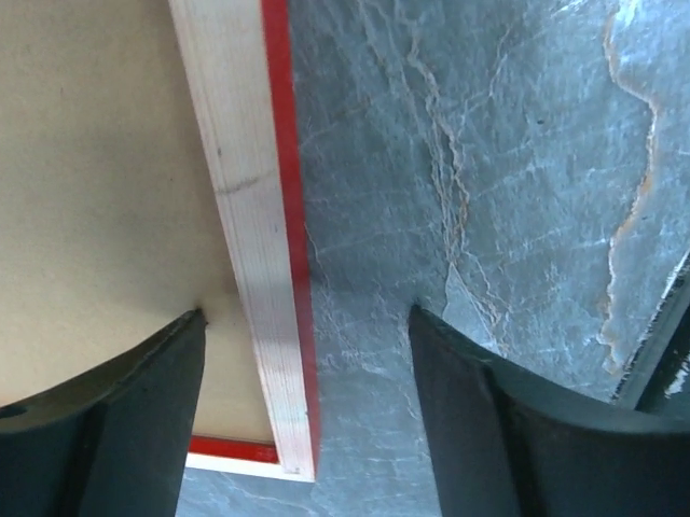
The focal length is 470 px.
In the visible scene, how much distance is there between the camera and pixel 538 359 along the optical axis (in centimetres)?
16.2

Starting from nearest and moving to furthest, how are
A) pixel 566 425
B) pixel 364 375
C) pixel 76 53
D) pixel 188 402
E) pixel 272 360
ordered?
pixel 566 425
pixel 76 53
pixel 188 402
pixel 272 360
pixel 364 375

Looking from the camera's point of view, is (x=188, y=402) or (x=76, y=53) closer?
(x=76, y=53)

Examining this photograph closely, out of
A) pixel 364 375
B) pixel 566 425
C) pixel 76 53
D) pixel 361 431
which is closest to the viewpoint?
pixel 566 425

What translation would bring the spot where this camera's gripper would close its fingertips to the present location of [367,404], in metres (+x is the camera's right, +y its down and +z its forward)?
(0.021, 0.042, 0.045)

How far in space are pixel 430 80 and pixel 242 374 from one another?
0.388 ft

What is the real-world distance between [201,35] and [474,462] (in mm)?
94

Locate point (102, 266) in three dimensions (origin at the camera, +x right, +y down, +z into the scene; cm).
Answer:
(-7.3, 0.2, 13.6)

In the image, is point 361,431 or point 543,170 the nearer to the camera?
point 543,170

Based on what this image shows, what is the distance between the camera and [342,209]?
12.6 centimetres

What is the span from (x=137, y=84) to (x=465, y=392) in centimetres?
9.5

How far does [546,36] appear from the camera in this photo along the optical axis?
0.093 metres

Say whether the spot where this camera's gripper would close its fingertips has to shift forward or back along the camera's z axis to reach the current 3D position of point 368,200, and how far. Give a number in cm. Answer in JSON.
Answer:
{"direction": "back", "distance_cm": 2.5}

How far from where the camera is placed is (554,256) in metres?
0.131

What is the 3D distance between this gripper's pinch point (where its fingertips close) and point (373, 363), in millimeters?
39

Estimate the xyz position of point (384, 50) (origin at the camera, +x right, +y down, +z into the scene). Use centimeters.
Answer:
(0.8, -4.3, 9.7)

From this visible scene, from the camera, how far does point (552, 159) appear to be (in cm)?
11.1

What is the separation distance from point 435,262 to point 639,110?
0.059 metres

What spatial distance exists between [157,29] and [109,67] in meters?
0.015

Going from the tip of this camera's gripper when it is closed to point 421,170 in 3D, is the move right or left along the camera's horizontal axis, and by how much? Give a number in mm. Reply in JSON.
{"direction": "right", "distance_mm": 30}

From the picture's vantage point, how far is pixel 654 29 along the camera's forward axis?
0.297ft

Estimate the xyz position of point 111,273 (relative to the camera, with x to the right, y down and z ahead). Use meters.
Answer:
(-0.071, 0.004, 0.137)

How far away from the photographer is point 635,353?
0.509 feet

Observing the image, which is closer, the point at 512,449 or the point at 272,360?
the point at 512,449

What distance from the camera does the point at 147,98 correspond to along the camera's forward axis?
0.099 m

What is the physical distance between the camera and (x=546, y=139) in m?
0.108

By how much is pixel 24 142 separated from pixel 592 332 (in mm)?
169
